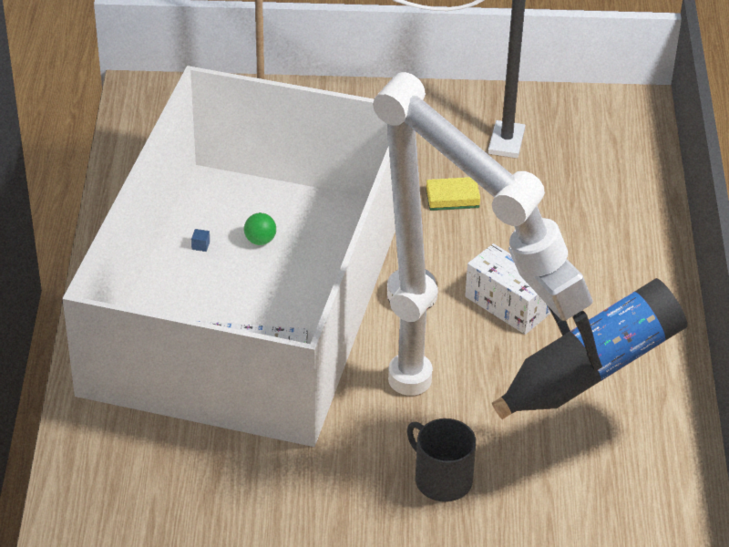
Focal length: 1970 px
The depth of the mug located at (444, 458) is 10.1 ft.
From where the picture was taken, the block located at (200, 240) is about 11.1 ft away.
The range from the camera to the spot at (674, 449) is 10.2 ft.
